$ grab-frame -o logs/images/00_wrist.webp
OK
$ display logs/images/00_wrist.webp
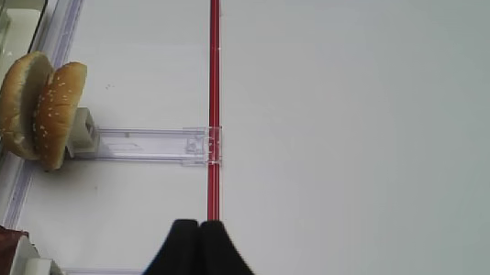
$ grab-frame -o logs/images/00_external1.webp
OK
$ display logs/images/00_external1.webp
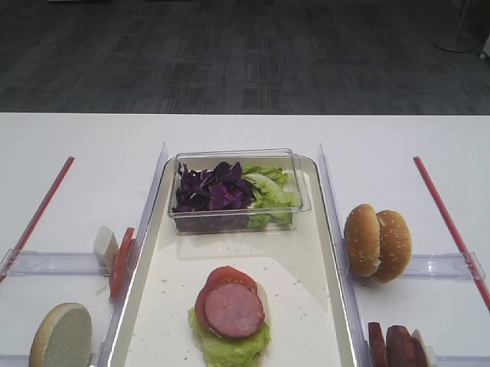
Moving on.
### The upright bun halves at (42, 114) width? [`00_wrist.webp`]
About 3.1 cm

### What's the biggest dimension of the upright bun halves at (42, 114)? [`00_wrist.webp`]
About 8.5 cm

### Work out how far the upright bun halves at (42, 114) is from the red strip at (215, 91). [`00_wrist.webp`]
About 17.7 cm

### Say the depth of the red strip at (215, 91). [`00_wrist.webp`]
About 45.0 cm

